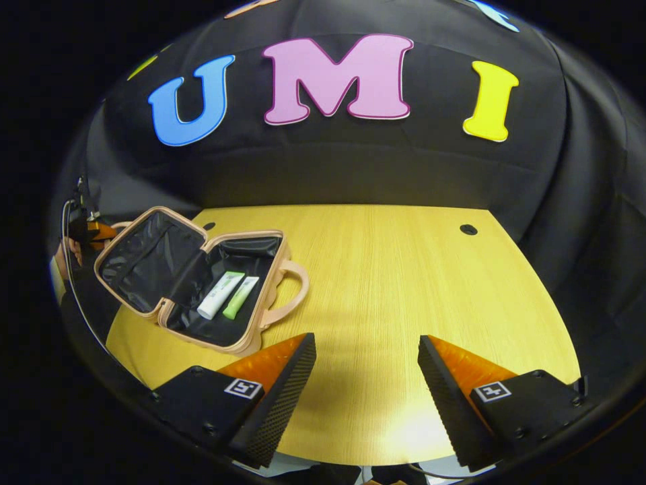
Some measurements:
(1) From where this photo was taken, how far away is the point at 199,358?
A) 23.6 inches
B) 12.3 inches
Solution: B)
(2) What's the distance from my viewpoint to the point at 495,113?
A) 13.5 inches
B) 7.3 inches
C) 46.9 inches
D) 25.2 inches
Solution: A)
(3) From this vantage point, how far off is the point at 298,164?
A) 12.9 inches
B) 22.9 inches
Solution: B)
(4) In this picture, how far from the camera is the point at 299,112?
A) 10.3 inches
B) 17.8 inches
Solution: B)
(5) What depth does the camera see the point at 338,254 at?
A) 11.0 inches
B) 5.9 inches
C) 3.2 inches
D) 20.6 inches
Solution: D)
